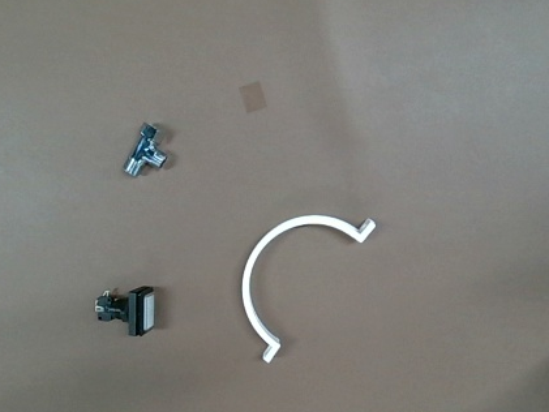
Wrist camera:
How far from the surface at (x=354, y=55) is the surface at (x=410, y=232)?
208 millimeters
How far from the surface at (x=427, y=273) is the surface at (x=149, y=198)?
328 millimeters
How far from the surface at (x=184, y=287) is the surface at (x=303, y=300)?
137 millimeters
